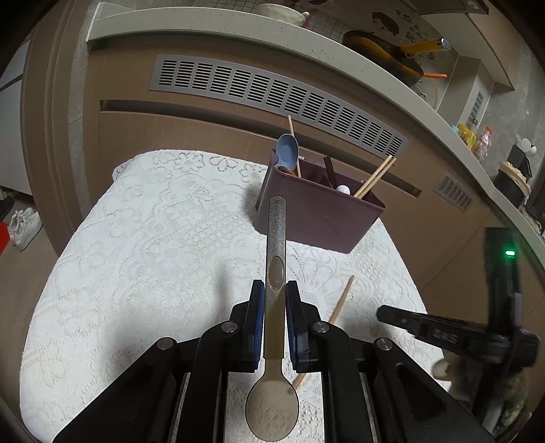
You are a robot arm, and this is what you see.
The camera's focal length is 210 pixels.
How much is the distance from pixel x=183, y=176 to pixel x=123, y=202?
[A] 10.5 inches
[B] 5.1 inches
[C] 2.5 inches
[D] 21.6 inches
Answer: [B]
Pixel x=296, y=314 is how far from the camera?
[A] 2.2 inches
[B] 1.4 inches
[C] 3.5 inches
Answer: [C]
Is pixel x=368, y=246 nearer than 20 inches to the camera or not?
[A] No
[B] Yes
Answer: [B]
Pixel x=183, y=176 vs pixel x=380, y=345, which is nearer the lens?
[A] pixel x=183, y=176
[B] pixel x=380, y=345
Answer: [B]
